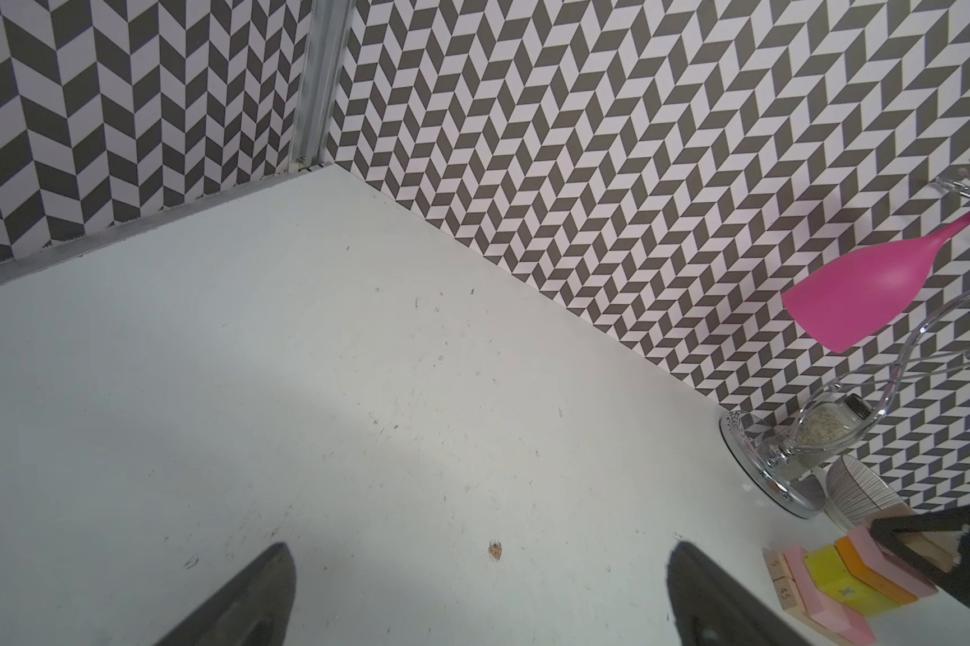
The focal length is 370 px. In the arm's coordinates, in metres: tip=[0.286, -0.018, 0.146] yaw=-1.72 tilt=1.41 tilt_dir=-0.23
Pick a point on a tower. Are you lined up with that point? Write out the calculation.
Tower: at (836, 585)
Where the gripper would land, going straight down: below the image
Offset right in the image ≈ 0.406 m
Offset up in the image ≈ 0.100 m
Image right, in the arm's axes = (cos(yaw), sin(yaw)) = (cos(-1.72), sin(-1.72)) = (-0.149, -0.989)
Image up, in the arm's axes = (-sin(yaw), cos(yaw)) = (0.989, -0.149)
Move = offset right × image right + offset up × image up = 0.406 × (-0.149, -0.989) + 0.100 × (0.989, -0.149) = (0.038, -0.416) m
Target = tip + move = (0.286, -0.018) + (0.038, -0.416) = (0.324, -0.434) m
Length of the move = √(0.038² + (-0.416)²) = 0.418 m
Lined up (within 0.02 m)? 0.418 ≥ 0.02, so no
